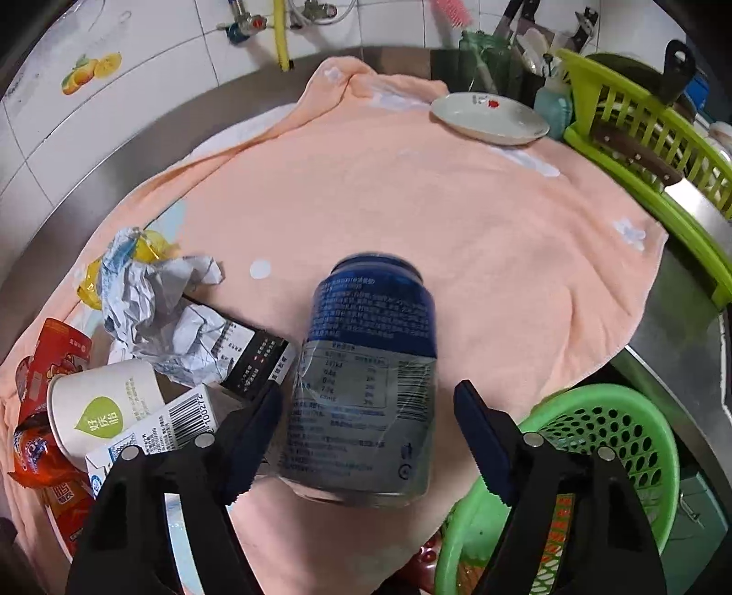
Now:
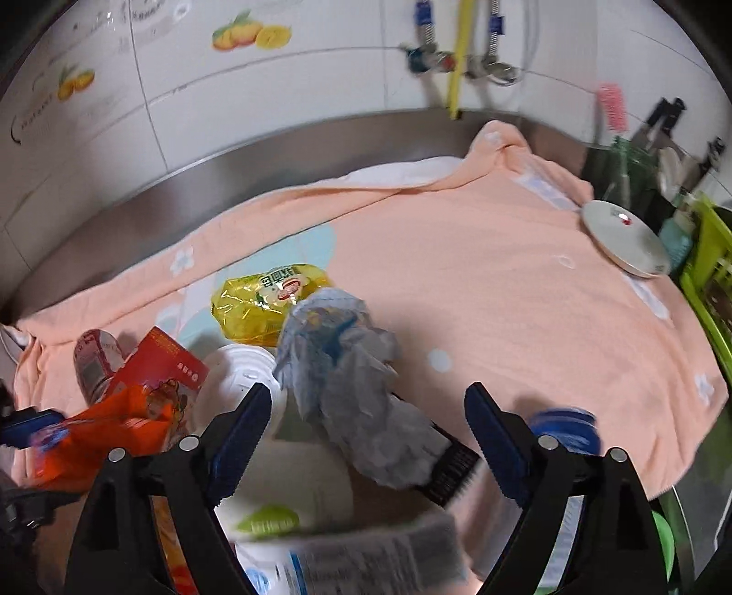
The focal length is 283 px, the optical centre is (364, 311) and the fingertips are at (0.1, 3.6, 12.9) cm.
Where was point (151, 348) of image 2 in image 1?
[48, 335]
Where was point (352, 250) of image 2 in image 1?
[197, 211]
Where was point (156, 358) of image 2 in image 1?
[53, 342]
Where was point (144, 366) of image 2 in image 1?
[46, 351]
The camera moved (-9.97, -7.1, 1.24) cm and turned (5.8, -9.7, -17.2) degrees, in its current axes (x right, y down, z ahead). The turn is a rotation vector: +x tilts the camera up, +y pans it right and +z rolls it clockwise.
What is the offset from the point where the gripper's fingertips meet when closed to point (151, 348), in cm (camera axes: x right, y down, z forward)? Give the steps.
Match in image 1: (48, 335)
Lens distortion: too large to triangulate
Depth by eye: about 15.1 cm
Right of the camera: about -14.6 cm
Down from the camera: about 2.5 cm
From the fingertips = (right, down, depth) - fingertips = (-14.6, 2.5, 15.1) - (0.1, 3.6, 12.9) = (-14.7, -1.1, 2.2) cm
If I closed now, would that point be between the fingertips? no
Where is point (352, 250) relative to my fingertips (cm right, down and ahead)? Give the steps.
Match in image 1: (197, 211)
Lens distortion: too large to triangulate
Depth by eye: about 31.6 cm
Right of the camera: about -1.4 cm
Down from the camera: about -7.0 cm
From the fingertips = (right, down, depth) - fingertips = (-1.4, -7.0, 31.6) - (0.1, 3.6, 12.9) = (-1.5, -10.6, 18.7) cm
If I closed now, would that point be between the fingertips? no
